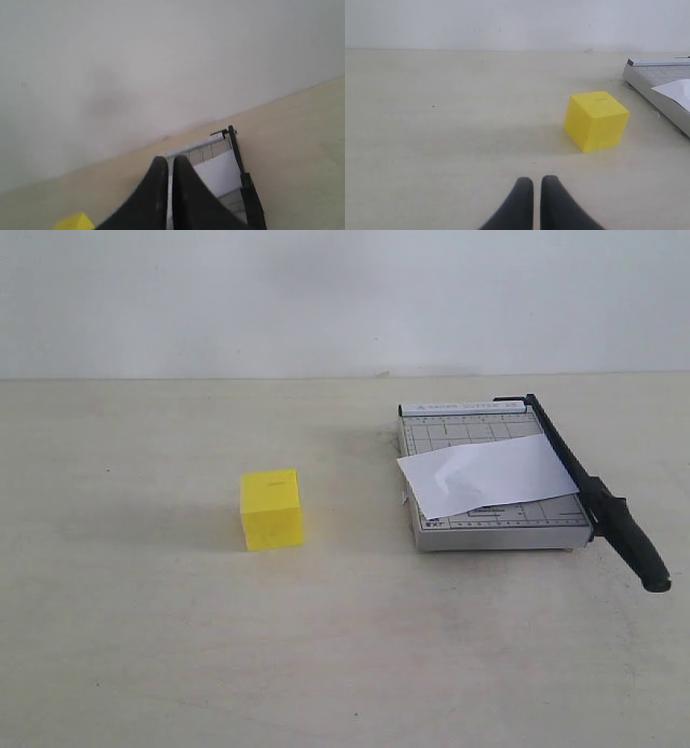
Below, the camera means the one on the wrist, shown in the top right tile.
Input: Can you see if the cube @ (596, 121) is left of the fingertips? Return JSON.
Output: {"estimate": false}
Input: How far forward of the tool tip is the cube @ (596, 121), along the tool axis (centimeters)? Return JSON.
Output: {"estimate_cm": 25.3}
